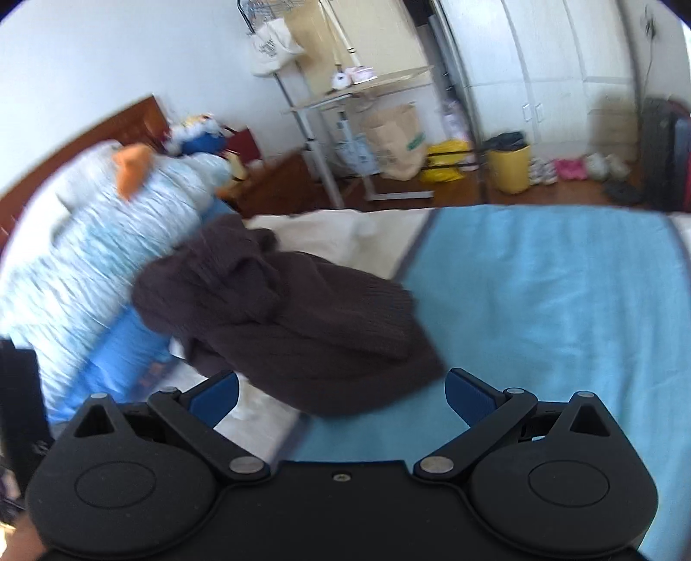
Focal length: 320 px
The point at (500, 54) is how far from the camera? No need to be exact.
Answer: About 111 cm
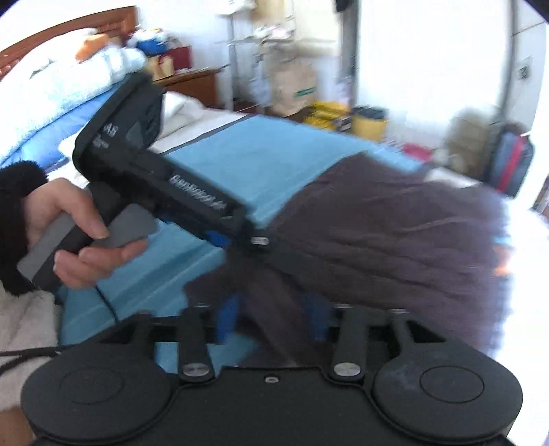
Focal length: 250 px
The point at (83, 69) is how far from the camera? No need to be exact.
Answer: About 49 cm
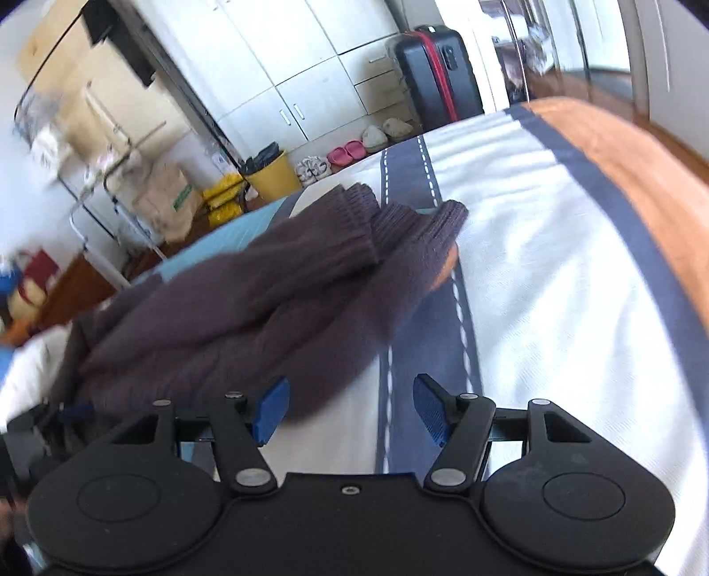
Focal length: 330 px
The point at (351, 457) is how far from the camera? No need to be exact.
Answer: About 17 cm
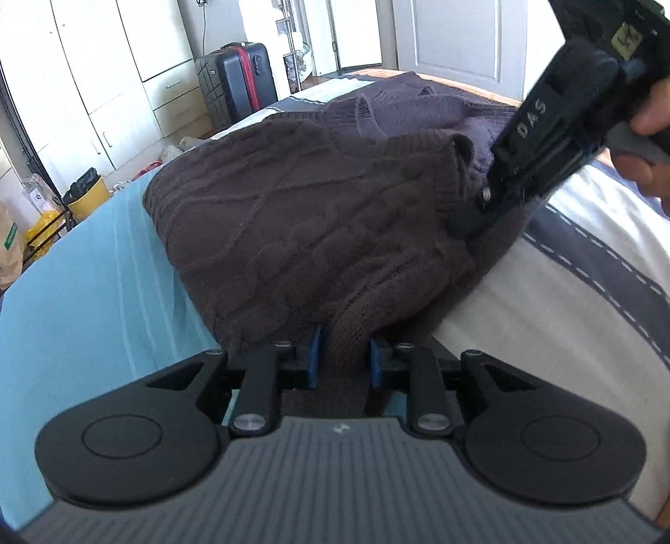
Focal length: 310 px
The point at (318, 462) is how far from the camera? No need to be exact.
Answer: About 5 cm
